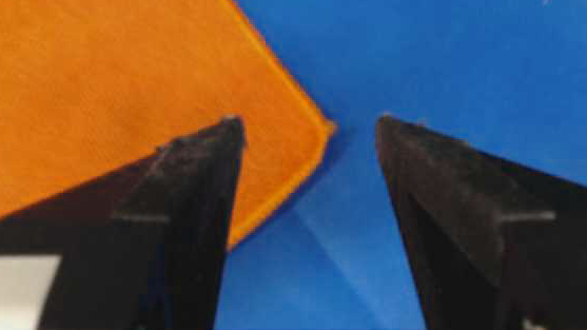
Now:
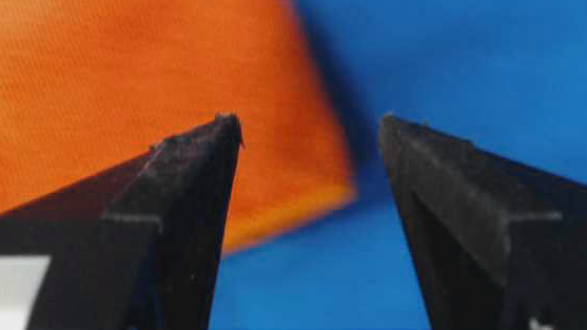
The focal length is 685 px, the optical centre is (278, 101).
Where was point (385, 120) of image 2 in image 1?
on the gripper
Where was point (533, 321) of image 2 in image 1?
on the gripper
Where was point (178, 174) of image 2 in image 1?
on the gripper
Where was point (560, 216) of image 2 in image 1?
on the gripper
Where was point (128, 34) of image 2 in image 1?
out of view
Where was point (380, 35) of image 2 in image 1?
hidden
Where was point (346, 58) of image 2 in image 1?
hidden
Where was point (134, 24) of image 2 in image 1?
out of view
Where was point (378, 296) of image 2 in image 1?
out of view
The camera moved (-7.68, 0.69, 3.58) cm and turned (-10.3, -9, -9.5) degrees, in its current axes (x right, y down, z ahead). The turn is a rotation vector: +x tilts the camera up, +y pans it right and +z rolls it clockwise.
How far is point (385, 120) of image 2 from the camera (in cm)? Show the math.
Match in image 1: it moves with the camera, so can't triangulate
Depth ≈ 14.7 cm
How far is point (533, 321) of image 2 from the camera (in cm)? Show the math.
Match in image 1: it moves with the camera, so can't triangulate
Depth ≈ 7.9 cm
